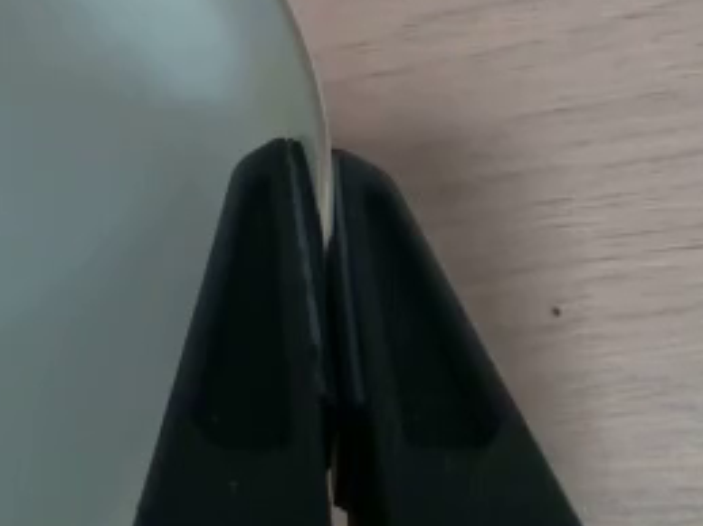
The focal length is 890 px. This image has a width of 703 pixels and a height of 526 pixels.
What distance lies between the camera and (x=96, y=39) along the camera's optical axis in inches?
5.67

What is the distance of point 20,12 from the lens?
0.472 feet

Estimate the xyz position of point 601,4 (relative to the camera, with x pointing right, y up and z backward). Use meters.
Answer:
(0.036, 0.038, -0.131)

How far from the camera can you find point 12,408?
5.80 inches

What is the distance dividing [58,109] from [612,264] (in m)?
0.09

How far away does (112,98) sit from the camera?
5.73 inches

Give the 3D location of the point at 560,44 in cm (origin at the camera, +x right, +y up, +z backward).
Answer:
(3.0, 3.2, -13.1)

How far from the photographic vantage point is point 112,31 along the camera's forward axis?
0.471 ft

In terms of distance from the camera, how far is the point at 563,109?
0.13 m

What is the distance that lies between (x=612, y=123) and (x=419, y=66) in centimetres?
2.8

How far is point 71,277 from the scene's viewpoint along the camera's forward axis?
0.15 metres

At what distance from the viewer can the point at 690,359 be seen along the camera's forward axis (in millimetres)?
128

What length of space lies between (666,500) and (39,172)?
108mm

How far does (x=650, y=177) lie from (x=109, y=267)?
3.36 inches

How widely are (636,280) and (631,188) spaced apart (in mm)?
13

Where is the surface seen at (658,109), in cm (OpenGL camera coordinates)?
(4.3, 2.2, -13.0)

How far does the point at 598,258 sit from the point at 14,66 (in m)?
0.10

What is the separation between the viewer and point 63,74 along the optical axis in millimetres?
145
